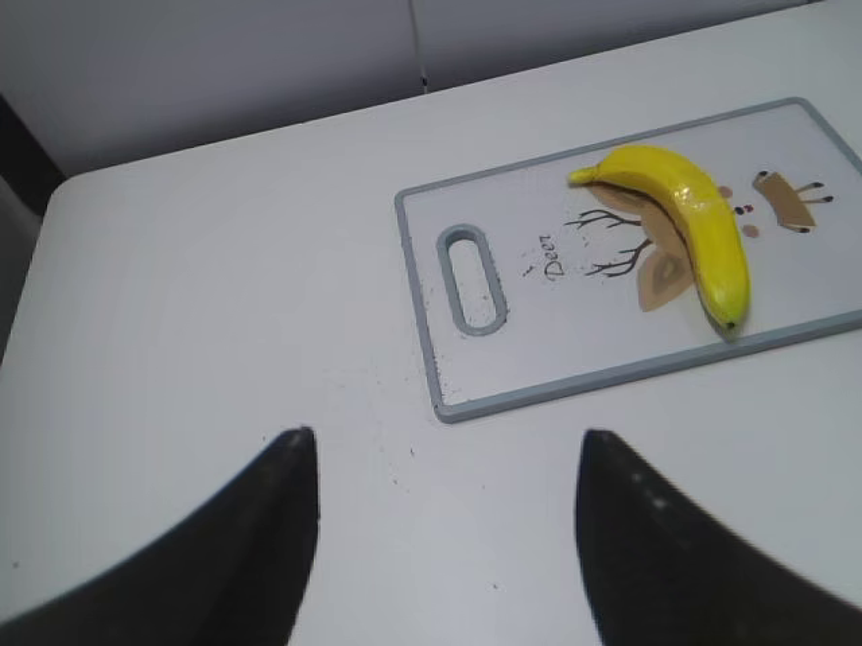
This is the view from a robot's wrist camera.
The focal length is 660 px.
- Determine whether the gripper fingers lie to the left or right of the board seen at (552, 288) in image coordinates.
(a) left
(b) right
- (a) left
- Considering the location of the board seen at (552, 288), what displacement along the camera's left/right, up/down and forward/back would the banana seen at (653, 171) need to reach it?
(a) right: 78 mm, down: 89 mm and back: 9 mm
(b) left: 78 mm, up: 89 mm and back: 9 mm
(c) left: 78 mm, down: 89 mm and back: 9 mm
(d) right: 78 mm, up: 89 mm and back: 9 mm
- (c) left: 78 mm, down: 89 mm and back: 9 mm
